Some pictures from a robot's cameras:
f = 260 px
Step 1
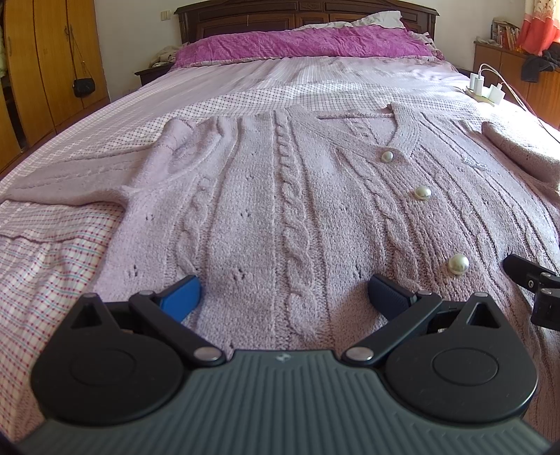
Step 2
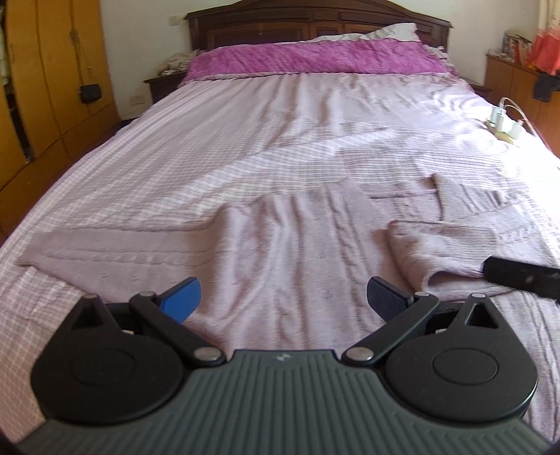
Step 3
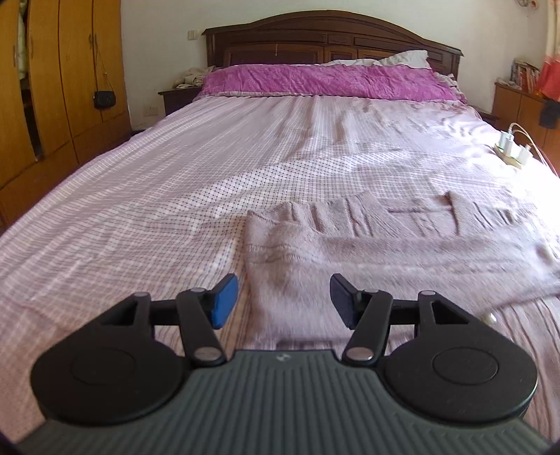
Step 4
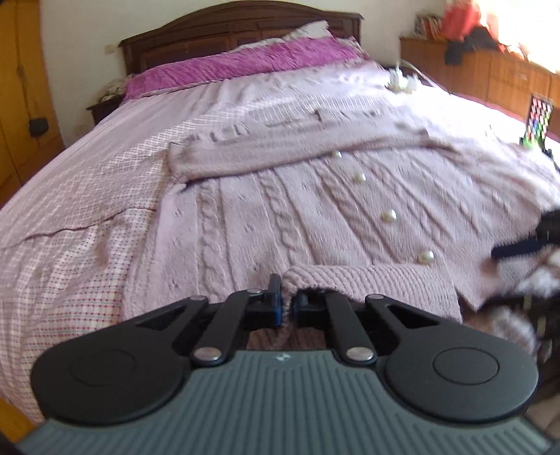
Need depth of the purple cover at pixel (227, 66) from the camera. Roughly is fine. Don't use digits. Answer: One hundred forty-one centimetres.
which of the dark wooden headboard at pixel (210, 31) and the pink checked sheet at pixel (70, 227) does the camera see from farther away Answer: The dark wooden headboard.
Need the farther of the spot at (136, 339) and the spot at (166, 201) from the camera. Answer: The spot at (166, 201).
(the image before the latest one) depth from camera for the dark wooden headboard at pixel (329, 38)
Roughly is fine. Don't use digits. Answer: One hundred sixty-five centimetres.
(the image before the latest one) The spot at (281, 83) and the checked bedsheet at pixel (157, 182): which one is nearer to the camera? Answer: The checked bedsheet at pixel (157, 182).
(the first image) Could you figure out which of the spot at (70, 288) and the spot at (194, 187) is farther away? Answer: The spot at (194, 187).
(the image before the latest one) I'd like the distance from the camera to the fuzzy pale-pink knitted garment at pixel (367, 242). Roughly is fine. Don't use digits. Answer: Twenty-nine centimetres.
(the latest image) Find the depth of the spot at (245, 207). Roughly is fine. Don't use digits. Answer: Twenty-six centimetres.
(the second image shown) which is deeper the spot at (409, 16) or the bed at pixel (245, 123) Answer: The spot at (409, 16).
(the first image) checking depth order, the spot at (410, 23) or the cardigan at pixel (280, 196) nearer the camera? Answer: The cardigan at pixel (280, 196).
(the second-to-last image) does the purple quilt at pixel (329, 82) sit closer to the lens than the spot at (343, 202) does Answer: No.
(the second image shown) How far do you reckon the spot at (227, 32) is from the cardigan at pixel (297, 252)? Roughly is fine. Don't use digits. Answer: Two hundred centimetres.
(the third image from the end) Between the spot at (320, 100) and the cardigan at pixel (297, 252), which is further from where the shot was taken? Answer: The spot at (320, 100).
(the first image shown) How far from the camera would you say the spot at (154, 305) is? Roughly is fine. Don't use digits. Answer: Eight centimetres.
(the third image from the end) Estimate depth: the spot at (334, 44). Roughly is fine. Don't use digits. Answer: One hundred thirty-five centimetres.
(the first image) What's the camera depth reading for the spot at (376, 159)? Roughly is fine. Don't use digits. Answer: Twenty-five centimetres.
